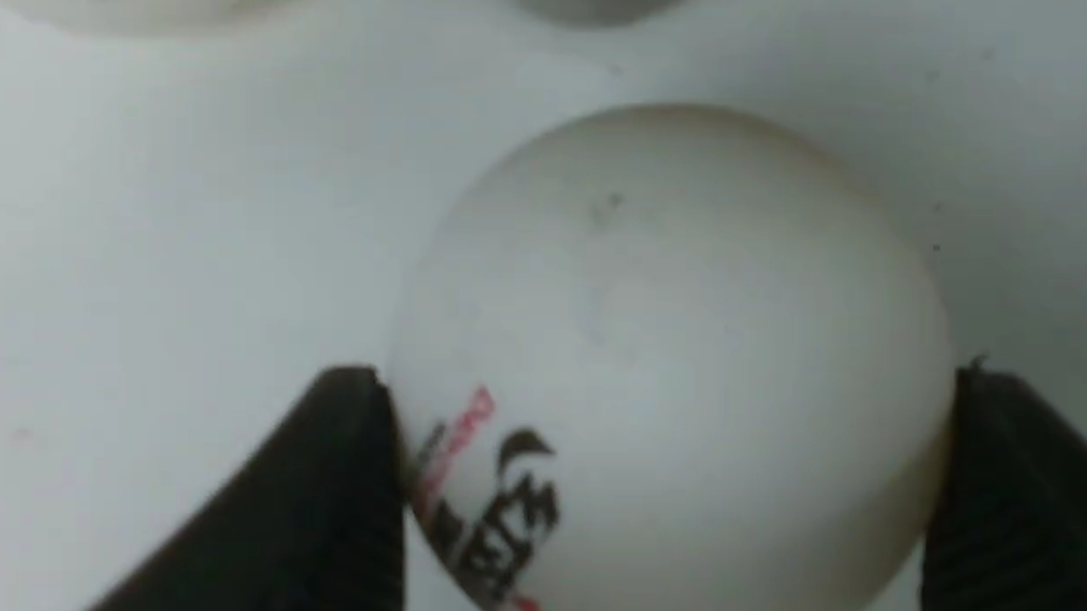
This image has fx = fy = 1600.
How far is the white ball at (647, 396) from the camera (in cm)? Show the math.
Actual size: about 3.6 cm
Opposite edges: (405, 442), (949, 339)
Size in pixels = sqrt((949 - 405)^2 + (442 - 339)^2) = 554 px
Distance from the camera = focal length * actual size / size in pixels = 1600 * 3.6 / 554 = 10.4 cm
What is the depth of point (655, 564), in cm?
9.5
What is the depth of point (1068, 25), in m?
0.163
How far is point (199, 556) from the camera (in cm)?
8.9
